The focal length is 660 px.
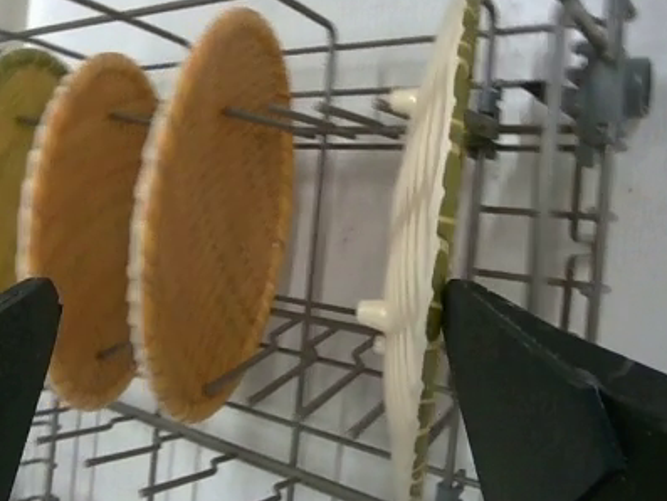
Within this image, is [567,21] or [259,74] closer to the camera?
[567,21]

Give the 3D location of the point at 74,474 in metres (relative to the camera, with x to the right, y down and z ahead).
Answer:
(-0.206, 0.178, 0.513)

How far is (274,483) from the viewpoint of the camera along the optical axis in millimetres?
408

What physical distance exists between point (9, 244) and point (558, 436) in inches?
13.43

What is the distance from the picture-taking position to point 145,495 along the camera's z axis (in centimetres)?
43.9

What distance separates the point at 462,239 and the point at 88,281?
190 millimetres

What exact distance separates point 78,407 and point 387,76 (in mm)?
244

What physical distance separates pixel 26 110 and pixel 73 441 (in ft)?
0.90

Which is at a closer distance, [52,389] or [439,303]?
[439,303]

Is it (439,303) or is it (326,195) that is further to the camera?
(326,195)

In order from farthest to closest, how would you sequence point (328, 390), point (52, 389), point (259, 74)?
point (328, 390)
point (259, 74)
point (52, 389)

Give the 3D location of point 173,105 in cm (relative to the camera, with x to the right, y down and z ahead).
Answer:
(-5.3, -4.9, 21.5)

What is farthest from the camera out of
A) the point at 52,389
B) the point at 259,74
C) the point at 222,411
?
the point at 222,411

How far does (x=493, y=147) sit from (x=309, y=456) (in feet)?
0.67

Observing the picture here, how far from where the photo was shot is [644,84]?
0.918ft

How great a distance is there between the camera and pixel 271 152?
33.4cm

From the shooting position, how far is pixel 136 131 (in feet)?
1.11

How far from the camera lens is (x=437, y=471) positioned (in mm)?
329

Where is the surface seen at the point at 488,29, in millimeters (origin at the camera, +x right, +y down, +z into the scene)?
(80, -115, 344)

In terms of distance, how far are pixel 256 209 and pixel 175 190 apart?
104 millimetres

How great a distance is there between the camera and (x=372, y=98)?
38.6 centimetres

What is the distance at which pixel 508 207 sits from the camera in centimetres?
33.6

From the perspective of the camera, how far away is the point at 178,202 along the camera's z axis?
8.96 inches
